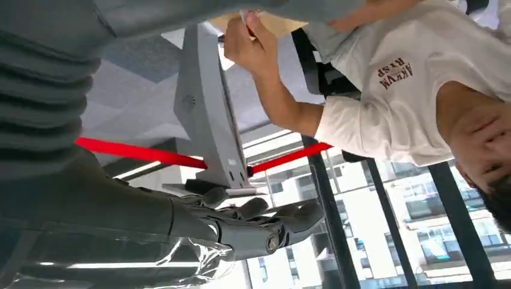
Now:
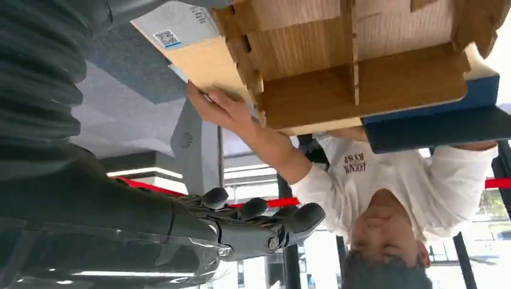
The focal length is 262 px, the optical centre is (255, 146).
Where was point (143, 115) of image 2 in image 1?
[149, 99]
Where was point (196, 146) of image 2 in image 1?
[199, 107]
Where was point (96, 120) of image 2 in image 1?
[106, 115]
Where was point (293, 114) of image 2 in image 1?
out of view
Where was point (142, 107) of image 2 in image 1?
[144, 90]
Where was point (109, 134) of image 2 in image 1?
[124, 128]
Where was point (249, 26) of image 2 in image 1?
out of view
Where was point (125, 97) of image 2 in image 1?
[124, 81]
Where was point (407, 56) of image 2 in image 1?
out of view
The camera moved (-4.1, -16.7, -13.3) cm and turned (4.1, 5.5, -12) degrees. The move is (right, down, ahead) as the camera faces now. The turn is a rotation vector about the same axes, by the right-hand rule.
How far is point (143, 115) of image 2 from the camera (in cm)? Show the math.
Match in image 1: (149, 99)
Lens distortion: small
Corrected for the turn = (149, 99) rotated by (-4.1, -5.5, 12) degrees = (131, 92)
Shift in y = 92 - 115 = -23 px
Pixels from centre = 92 - 146 = -54 px
Depth = (focal length * move down - pixels from centre * move ahead) / shift = (262 * (-16.7) - (-54) * (-13.3)) / (-23) = (-4375.4 - 718.2) / (-23) = -5093.6 / (-23) = 221.5 cm
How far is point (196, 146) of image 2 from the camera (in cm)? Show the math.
Match in image 1: (199, 107)
Lens distortion: small
Corrected for the turn = (199, 107) rotated by (-4.1, -5.5, 12) degrees = (181, 112)
Shift in y = 112 - 146 = -34 px
Pixels from centre = 112 - 146 = -34 px
Depth = (focal length * move down - pixels from centre * move ahead) / shift = (262 * (-16.7) - (-34) * (-13.3)) / (-34) = (-4375.4 - 452.2) / (-34) = -4827.6 / (-34) = 142.0 cm
